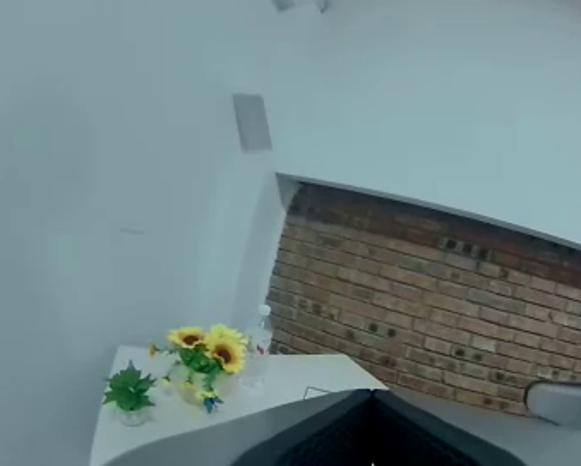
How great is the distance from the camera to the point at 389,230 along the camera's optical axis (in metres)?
0.99

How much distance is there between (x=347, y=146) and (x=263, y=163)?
1.117 feet

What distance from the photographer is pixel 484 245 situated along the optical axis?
2.653 feet

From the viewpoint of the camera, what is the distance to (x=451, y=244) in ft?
2.85

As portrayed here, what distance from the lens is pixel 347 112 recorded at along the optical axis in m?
0.99

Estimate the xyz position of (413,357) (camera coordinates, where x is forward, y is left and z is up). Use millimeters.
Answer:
(863, -465, -498)

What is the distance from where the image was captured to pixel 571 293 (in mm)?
601

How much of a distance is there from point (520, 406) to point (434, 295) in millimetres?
622

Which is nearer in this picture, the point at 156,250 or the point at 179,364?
the point at 179,364

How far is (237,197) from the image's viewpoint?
1.09 metres

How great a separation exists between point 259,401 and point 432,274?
29.65 inches

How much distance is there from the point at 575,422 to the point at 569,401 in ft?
0.05

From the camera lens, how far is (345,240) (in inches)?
42.28

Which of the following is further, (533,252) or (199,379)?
(533,252)

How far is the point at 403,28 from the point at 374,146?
0.63 m

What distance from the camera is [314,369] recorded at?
816 millimetres

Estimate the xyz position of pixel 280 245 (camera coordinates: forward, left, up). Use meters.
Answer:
(1.208, 0.048, -0.058)

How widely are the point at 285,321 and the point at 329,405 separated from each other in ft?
3.61

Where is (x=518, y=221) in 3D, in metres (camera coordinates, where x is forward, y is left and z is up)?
(0.638, -0.743, 0.058)

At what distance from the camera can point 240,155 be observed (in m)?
1.11

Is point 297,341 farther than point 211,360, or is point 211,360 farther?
point 297,341

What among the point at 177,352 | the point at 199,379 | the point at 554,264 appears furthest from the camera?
the point at 554,264

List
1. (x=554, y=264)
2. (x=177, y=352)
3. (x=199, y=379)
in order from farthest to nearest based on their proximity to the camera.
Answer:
(x=554, y=264), (x=177, y=352), (x=199, y=379)
